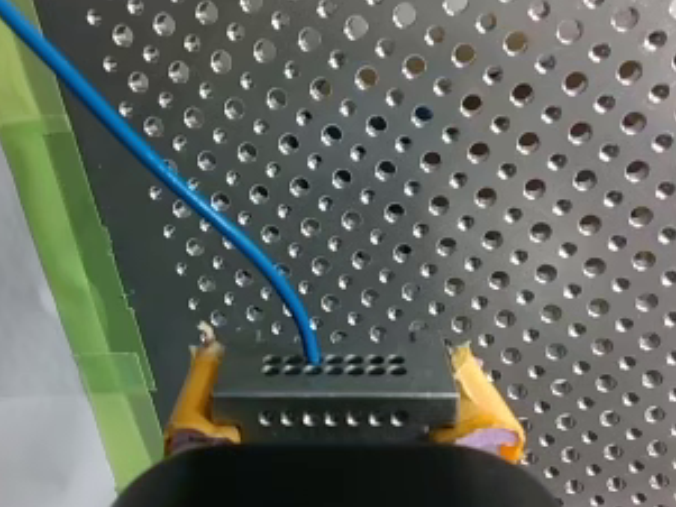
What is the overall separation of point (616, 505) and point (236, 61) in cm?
28.7

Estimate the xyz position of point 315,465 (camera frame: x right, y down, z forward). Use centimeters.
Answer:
(-0.3, 2.5, 8.0)

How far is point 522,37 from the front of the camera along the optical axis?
271 mm

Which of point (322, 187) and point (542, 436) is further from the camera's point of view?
point (542, 436)

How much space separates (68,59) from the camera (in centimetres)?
30.5

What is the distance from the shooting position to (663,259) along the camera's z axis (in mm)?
295

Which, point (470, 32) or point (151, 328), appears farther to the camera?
point (151, 328)

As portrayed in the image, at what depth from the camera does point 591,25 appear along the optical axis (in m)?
0.265

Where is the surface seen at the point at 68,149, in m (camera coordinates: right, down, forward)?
(-0.128, -0.050, 0.321)

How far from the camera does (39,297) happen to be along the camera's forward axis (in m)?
0.361

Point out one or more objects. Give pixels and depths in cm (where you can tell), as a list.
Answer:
- blue cable [167,180]
- black multi-hole connector [335,395]: 11.2 cm

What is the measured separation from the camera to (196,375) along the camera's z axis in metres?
0.124

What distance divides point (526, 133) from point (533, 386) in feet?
0.405

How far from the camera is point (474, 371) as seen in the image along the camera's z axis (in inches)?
4.89

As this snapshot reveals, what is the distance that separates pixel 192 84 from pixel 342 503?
0.255 meters

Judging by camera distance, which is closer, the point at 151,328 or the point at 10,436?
the point at 151,328

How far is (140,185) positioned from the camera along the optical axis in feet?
1.057

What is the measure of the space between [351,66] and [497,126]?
66mm
